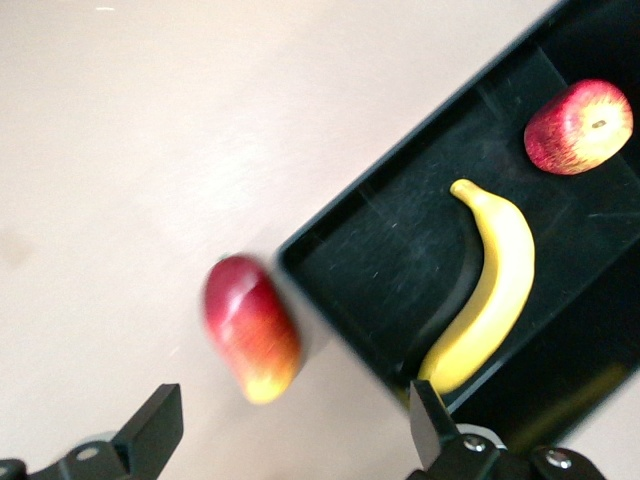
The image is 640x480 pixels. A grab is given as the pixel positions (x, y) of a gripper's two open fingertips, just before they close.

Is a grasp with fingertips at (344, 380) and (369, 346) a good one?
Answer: No

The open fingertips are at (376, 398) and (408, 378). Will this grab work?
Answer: Yes

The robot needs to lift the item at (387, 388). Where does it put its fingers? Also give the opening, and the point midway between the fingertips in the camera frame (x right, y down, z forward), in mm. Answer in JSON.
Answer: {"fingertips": [[377, 397], [396, 374]], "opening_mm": 28, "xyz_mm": [58, 130, 356]}

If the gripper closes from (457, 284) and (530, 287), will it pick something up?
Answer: Yes

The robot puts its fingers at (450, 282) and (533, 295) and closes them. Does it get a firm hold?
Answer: Yes

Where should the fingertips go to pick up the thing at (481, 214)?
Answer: [[448, 286], [529, 304]]

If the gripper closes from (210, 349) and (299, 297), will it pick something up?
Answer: Yes

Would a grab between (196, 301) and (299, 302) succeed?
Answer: Yes

